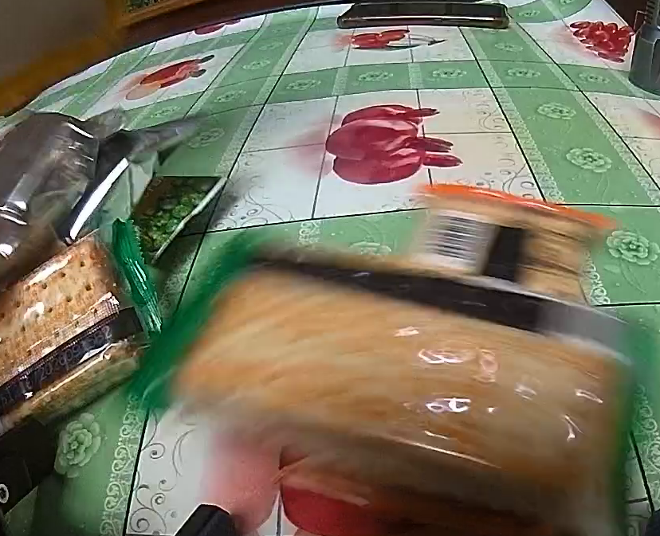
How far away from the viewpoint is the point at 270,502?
114 mm

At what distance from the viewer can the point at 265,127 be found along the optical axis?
0.279 meters

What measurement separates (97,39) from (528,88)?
1.243 meters

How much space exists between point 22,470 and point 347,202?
15.6 centimetres

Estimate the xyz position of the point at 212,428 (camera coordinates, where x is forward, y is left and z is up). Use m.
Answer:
(0.134, 0.035, -0.044)

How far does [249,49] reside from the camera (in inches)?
17.07

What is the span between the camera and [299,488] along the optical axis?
0.380ft

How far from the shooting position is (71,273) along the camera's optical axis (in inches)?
6.01

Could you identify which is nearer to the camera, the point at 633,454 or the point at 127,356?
the point at 633,454

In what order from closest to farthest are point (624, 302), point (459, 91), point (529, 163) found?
point (624, 302) → point (529, 163) → point (459, 91)

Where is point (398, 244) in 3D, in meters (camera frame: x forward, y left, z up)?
(0.179, -0.025, 0.009)

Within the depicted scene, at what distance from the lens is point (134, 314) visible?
5.88 inches

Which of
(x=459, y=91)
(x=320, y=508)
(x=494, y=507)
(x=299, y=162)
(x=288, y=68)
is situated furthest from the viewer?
(x=288, y=68)

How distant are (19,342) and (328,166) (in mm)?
154

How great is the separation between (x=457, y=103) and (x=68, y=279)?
0.731 feet

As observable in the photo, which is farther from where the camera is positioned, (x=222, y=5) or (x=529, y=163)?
(x=222, y=5)

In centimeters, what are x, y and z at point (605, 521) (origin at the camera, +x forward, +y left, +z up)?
(9.2, -6.5, -6.0)

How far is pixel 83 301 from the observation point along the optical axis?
148 millimetres

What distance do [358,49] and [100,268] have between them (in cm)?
30.0

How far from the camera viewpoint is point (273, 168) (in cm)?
24.0

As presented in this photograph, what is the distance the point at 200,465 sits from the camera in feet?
0.414

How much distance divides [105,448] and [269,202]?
0.403ft

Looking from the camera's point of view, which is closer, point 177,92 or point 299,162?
point 299,162
